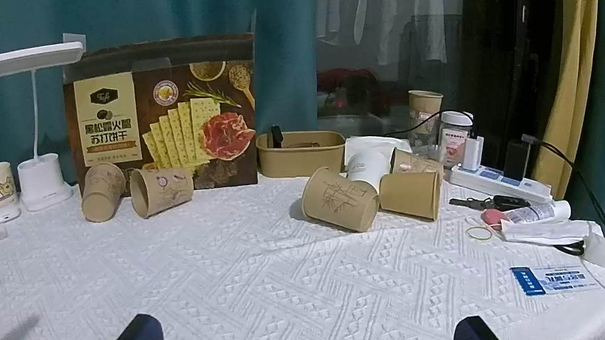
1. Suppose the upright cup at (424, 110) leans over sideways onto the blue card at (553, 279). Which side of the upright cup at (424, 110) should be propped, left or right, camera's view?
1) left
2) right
2
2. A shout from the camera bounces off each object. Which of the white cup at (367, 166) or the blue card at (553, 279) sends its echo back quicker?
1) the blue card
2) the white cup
1
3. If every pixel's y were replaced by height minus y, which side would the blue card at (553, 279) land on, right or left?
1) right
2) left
1
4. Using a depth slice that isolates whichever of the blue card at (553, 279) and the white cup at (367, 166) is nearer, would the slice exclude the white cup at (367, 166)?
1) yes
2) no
1
